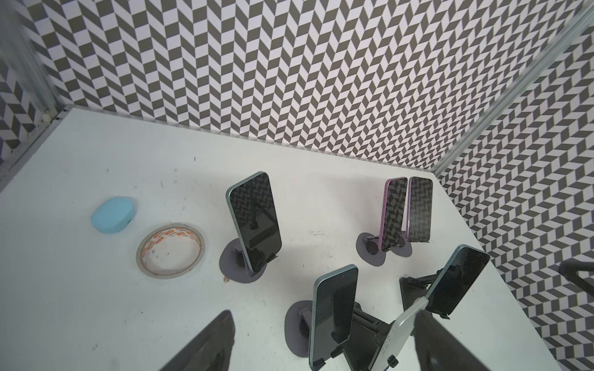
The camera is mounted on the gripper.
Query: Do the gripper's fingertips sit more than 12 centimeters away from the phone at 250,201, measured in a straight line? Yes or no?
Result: Yes.
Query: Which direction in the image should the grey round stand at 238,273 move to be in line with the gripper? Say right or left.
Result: Right.
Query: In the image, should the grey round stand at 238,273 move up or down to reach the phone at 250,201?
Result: Up.
